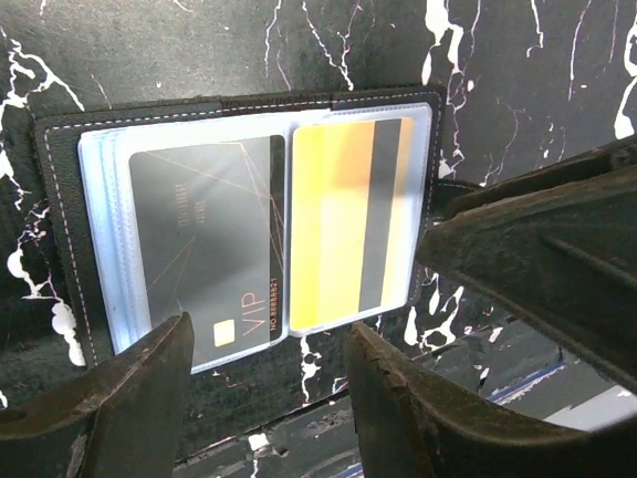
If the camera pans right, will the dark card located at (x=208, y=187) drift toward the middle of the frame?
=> no
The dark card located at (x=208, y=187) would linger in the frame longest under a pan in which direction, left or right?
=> left
